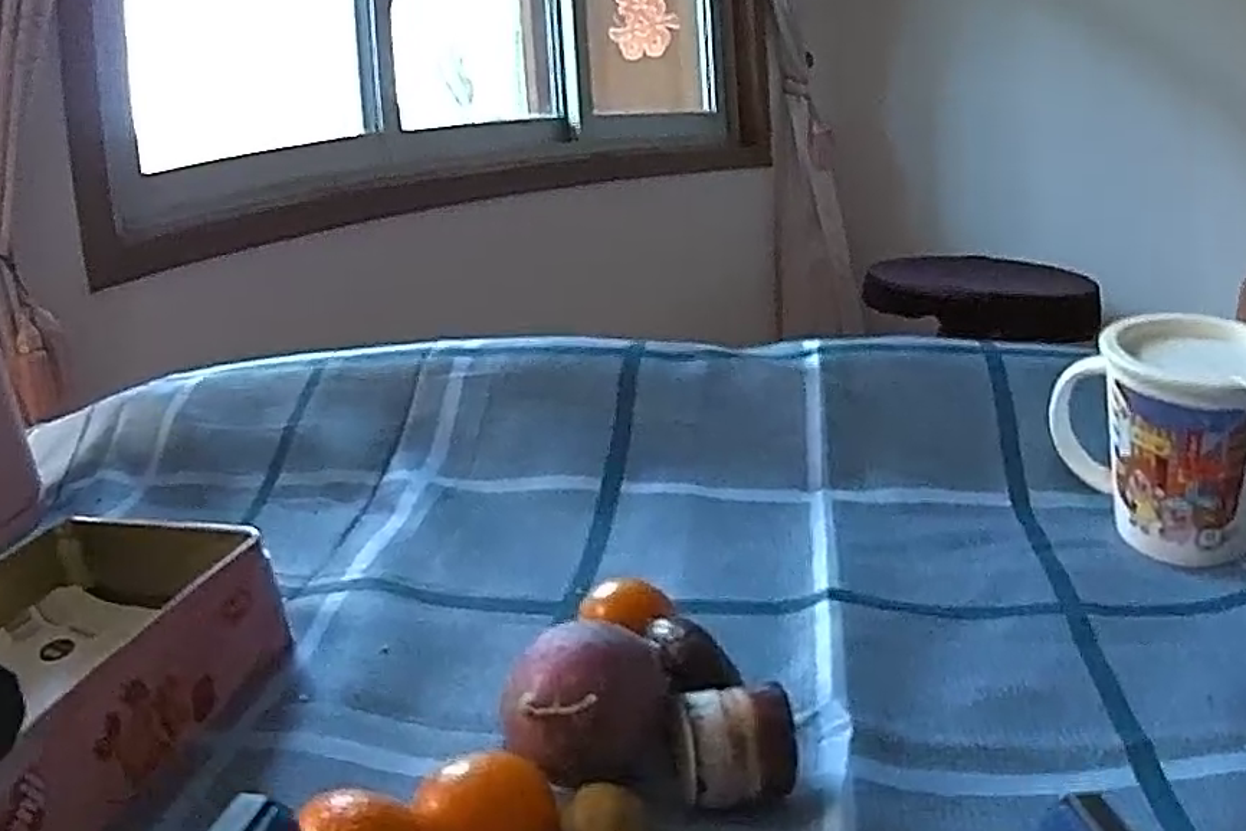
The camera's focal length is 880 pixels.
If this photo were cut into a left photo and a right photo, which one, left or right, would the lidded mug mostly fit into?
right
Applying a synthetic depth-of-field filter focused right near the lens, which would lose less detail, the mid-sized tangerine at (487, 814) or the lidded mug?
the mid-sized tangerine
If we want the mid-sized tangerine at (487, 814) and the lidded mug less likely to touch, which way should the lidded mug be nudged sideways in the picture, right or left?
right
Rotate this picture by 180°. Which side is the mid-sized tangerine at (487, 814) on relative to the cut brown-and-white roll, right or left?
right
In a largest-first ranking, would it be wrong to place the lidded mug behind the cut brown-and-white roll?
yes
